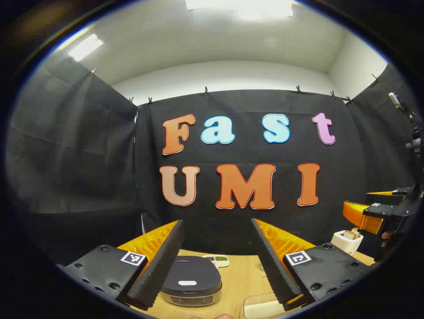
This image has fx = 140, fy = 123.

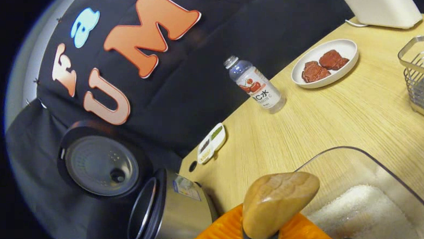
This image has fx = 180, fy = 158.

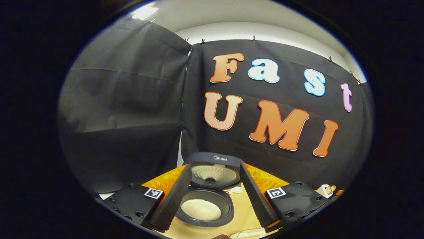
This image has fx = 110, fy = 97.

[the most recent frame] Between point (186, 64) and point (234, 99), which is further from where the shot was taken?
point (186, 64)

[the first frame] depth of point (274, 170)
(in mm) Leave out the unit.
765

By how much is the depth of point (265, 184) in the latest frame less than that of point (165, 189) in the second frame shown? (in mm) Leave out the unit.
181

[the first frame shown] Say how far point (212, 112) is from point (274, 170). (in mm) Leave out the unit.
629

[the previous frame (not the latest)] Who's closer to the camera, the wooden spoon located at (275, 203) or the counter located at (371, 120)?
wooden spoon

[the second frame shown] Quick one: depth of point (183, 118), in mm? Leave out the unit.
794

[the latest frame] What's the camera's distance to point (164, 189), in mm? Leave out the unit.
78

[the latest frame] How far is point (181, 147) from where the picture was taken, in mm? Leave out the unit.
1088

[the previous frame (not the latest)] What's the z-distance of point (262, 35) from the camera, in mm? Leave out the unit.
550

